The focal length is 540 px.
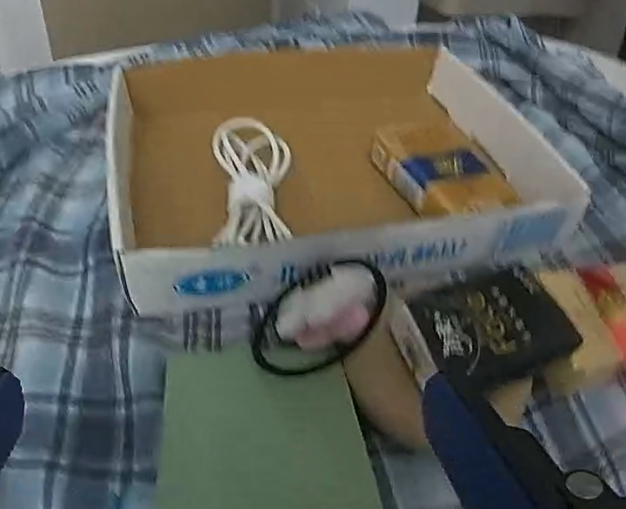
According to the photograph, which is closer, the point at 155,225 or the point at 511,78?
the point at 155,225

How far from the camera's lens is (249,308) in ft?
0.779

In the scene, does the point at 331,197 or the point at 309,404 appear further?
the point at 331,197

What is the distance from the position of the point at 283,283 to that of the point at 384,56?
22.0 cm

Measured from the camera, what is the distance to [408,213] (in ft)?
0.981

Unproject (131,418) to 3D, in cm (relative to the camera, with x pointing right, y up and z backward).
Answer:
(-6.8, -6.5, -19.2)

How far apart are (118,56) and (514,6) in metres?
1.554

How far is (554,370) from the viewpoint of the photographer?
0.214 m

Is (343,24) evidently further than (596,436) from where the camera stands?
Yes

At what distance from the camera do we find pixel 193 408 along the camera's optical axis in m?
0.180

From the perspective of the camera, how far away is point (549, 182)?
0.956 ft

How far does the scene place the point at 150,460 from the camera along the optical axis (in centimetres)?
18.2

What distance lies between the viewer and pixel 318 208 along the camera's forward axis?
0.295m

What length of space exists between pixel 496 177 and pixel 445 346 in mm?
149

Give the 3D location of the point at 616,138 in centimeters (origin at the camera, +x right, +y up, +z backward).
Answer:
(22.4, 7.8, -33.7)

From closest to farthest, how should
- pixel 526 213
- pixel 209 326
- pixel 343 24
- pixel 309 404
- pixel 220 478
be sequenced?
pixel 220 478 < pixel 309 404 < pixel 209 326 < pixel 526 213 < pixel 343 24

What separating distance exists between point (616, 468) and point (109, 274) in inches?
9.97

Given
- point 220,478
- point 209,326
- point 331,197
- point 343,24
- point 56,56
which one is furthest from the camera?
point 56,56

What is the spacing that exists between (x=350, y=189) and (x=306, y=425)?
0.162 m

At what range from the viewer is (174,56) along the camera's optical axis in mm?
407

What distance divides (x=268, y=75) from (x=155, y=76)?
0.078 meters

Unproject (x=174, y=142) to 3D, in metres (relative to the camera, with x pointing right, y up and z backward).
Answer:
(-0.088, 0.072, -0.328)

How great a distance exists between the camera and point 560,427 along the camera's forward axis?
0.683ft
